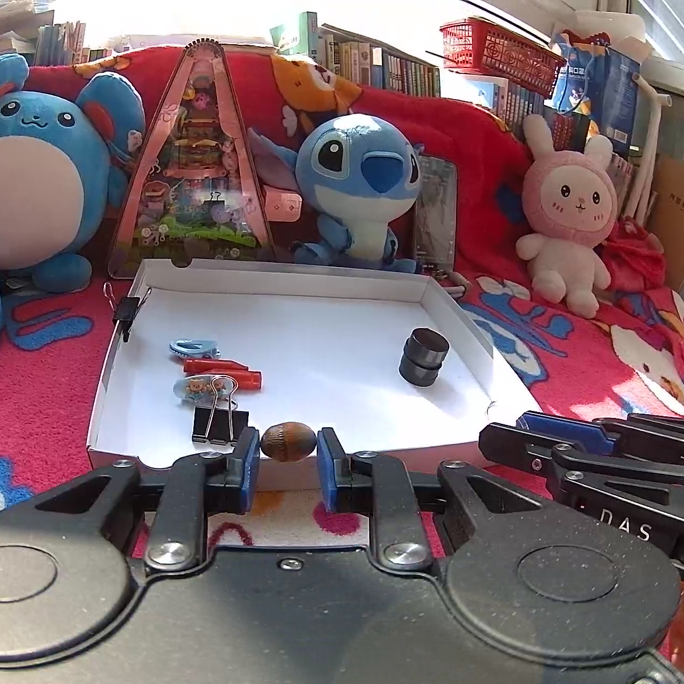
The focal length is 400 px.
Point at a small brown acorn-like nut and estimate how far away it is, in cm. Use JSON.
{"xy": [288, 440], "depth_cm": 14.7}
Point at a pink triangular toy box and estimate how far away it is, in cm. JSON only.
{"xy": [199, 178], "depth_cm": 36.7}
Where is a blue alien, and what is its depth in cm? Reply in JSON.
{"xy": [358, 178], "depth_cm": 37.7}
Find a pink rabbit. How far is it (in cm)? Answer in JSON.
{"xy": [568, 215], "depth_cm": 46.8}
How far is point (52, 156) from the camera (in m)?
0.279
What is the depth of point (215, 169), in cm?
36.5
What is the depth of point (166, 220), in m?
0.378
